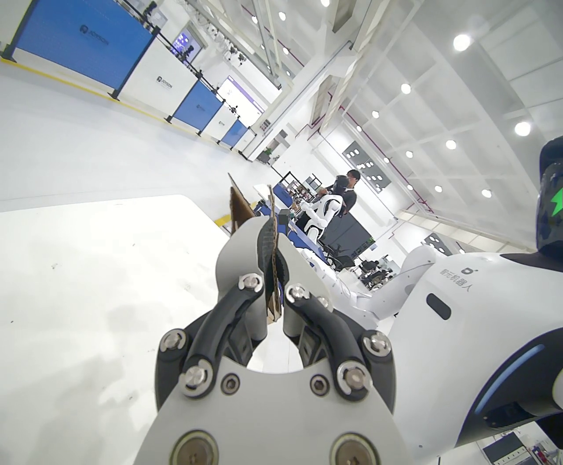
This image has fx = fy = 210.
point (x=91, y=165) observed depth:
1.69 m.
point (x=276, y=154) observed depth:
7.46 m.
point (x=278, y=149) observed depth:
7.40 m.
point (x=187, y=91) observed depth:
4.13 m.
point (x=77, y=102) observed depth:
2.22 m.
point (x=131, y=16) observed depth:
2.35 m.
